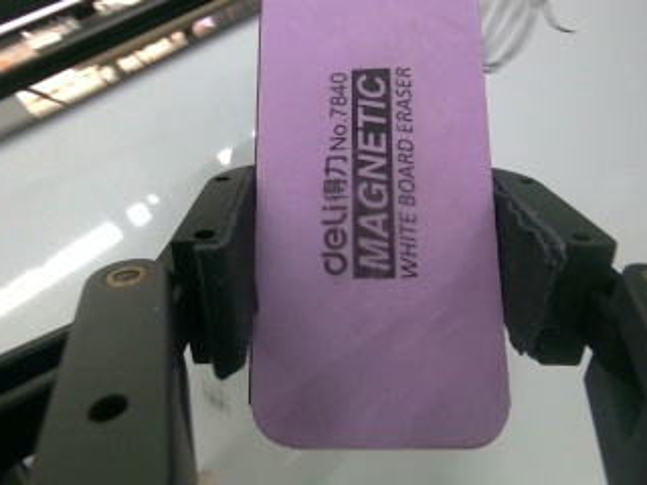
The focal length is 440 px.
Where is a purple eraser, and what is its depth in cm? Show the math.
Pixel: (381, 374)
Endpoints: (257, 224), (494, 224)
Size in pixels = 494 − 257 = 237 px
Real size ≈ 5.6 cm
Distance = focal length × real size / size in pixels = 440 × 5.6 / 237 = 10.4 cm
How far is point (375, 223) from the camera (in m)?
0.104
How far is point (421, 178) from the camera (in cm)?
10.6
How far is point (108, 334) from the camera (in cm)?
6.4
